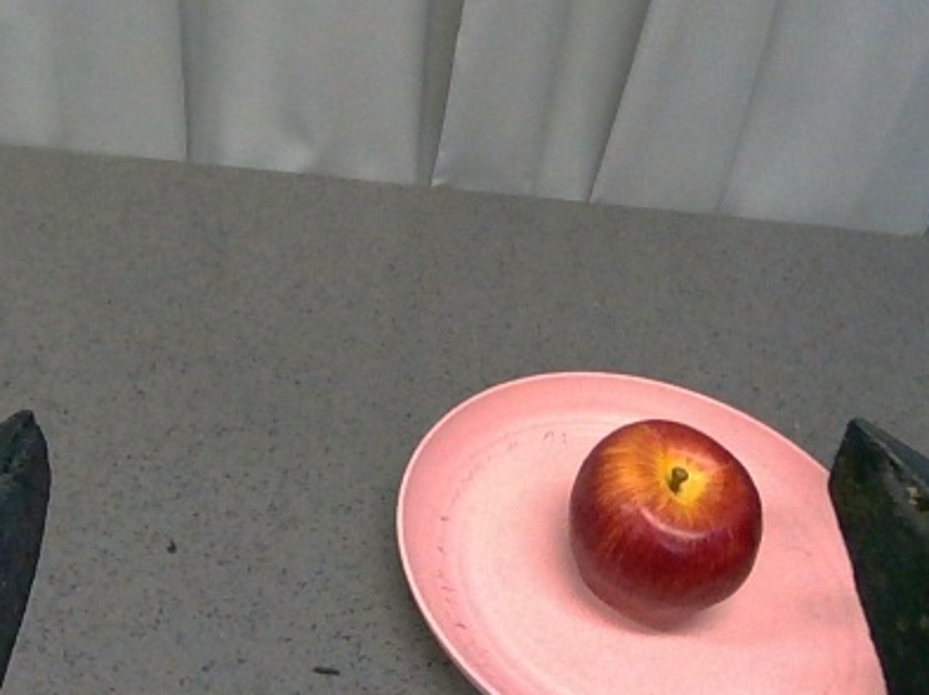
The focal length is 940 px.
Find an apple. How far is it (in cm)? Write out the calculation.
Position in the image: (663, 514)
Edge pixels: (619, 611), (707, 436)
Apparent size = √((707 − 619)² + (611 − 436)²) = 196 px
Physical size ≈ 8.4 cm
Distance from the camera = focal length × physical size ÷ apparent size = 940 × 8.4 ÷ 196 = 40.3 cm
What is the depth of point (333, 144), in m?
0.749
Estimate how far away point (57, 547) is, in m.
0.435
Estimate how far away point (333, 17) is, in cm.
68.9
